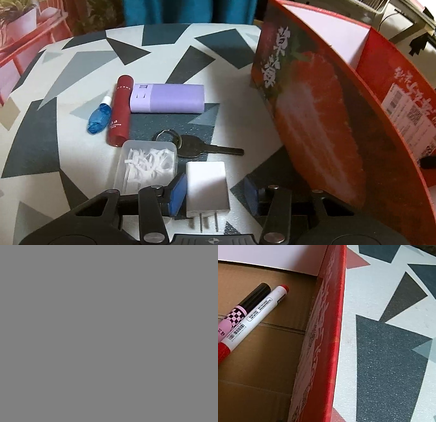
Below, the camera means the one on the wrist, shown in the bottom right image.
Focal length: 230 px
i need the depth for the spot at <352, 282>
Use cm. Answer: Maybe 35.4 centimeters.
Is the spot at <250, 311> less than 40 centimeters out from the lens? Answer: yes
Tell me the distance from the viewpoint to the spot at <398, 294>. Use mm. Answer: It's roughly 365 millimeters from the lens.
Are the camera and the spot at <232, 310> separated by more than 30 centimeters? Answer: no
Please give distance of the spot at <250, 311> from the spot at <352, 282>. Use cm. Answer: Around 16.7 centimeters.
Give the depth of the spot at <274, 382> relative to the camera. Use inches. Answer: The depth is 8.7 inches.
